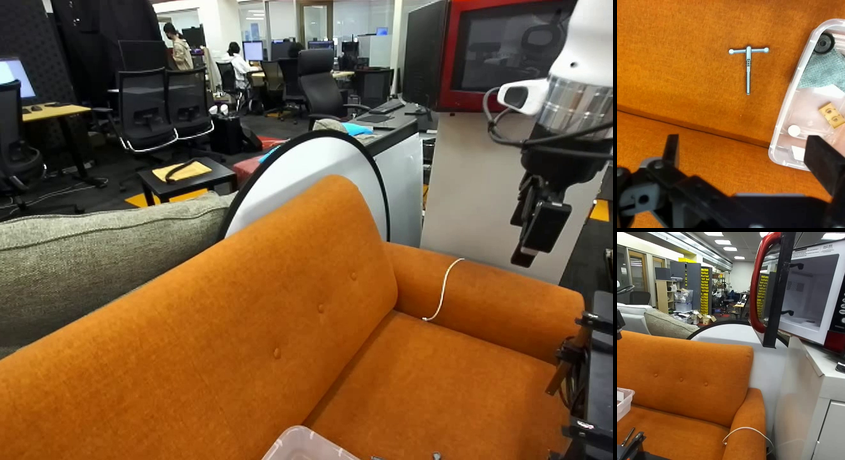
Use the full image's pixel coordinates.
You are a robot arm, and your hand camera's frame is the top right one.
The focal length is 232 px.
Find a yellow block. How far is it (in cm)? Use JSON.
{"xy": [832, 115], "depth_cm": 71.8}
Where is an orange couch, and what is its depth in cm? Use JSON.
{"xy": [671, 85], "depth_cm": 78.3}
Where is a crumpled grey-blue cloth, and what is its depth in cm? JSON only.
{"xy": [833, 72], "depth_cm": 62.0}
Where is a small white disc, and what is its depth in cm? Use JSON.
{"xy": [793, 130], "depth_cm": 77.3}
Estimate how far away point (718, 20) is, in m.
0.659
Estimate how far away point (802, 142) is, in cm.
78.2
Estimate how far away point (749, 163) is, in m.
0.746
